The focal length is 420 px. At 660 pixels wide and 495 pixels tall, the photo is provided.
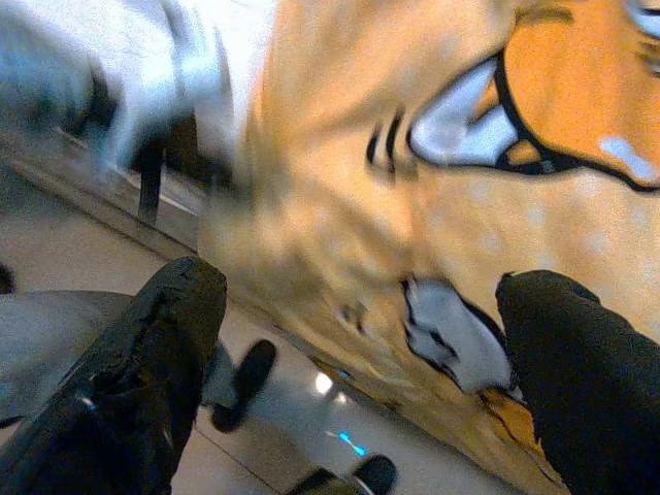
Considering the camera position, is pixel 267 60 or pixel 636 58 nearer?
pixel 636 58

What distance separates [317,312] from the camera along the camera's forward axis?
35.7cm

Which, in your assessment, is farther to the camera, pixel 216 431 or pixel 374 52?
pixel 216 431

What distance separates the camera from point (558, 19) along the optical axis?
0.737 feet

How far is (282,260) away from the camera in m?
0.332

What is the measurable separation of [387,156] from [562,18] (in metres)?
0.118

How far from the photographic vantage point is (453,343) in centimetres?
27.6

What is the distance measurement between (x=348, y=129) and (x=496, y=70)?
0.097m

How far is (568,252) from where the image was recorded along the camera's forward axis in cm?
20.4

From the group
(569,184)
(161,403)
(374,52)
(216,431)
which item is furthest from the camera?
(216,431)

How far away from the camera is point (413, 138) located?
0.817 feet

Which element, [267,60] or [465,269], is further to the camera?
[267,60]

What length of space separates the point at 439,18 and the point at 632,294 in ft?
0.591

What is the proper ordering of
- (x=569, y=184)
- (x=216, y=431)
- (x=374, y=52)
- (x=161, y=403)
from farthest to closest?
(x=216, y=431)
(x=374, y=52)
(x=569, y=184)
(x=161, y=403)

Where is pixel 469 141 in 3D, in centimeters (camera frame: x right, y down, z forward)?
(7.6, -5.6, 22.5)

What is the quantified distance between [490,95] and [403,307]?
143 millimetres

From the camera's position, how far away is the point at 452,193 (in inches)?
8.94

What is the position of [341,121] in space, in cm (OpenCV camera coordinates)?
(0.9, -8.4, 28.3)

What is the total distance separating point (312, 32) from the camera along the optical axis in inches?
11.02

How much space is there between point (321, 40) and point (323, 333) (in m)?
0.238

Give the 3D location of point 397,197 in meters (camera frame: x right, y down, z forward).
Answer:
(0.041, -0.028, 0.247)

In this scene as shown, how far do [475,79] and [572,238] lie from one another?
100 mm

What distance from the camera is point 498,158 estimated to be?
0.216 metres
